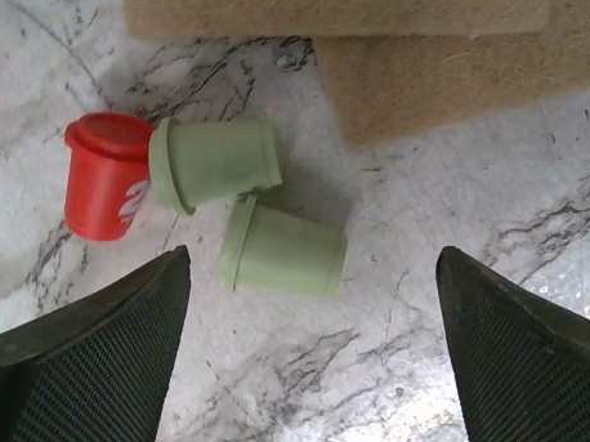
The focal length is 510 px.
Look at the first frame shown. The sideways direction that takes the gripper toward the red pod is left.
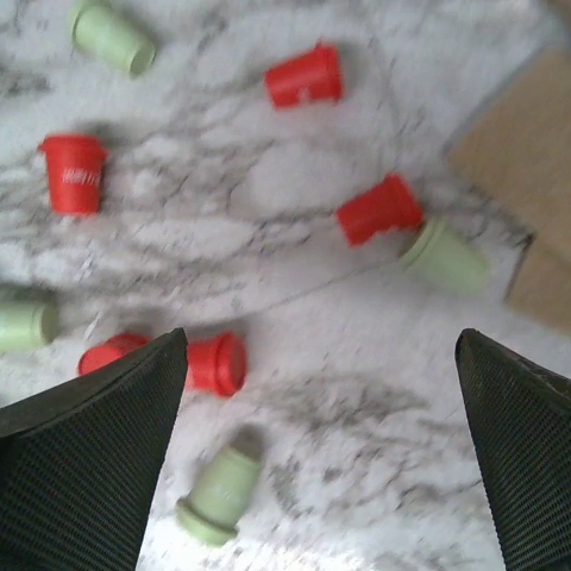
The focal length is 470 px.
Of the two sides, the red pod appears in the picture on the left.
